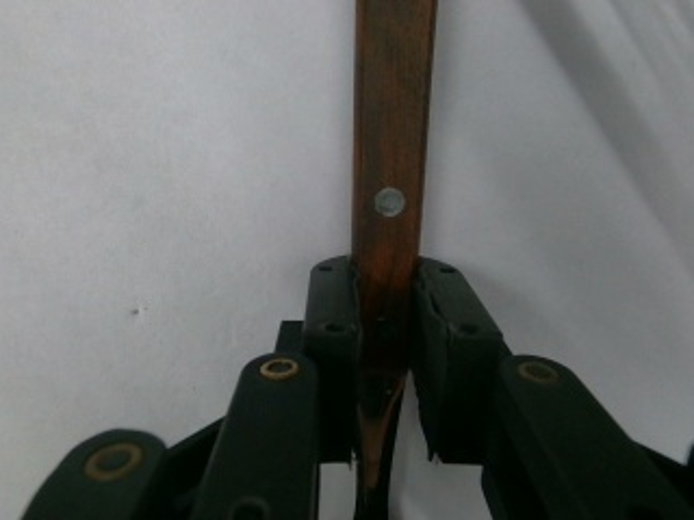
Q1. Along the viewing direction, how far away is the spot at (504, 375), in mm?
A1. 68

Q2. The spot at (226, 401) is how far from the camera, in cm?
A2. 11

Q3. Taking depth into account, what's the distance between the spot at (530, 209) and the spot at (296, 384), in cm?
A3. 7

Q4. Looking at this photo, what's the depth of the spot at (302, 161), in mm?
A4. 102

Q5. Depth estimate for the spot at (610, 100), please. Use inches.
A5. 4

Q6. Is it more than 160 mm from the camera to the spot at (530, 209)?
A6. Nope.

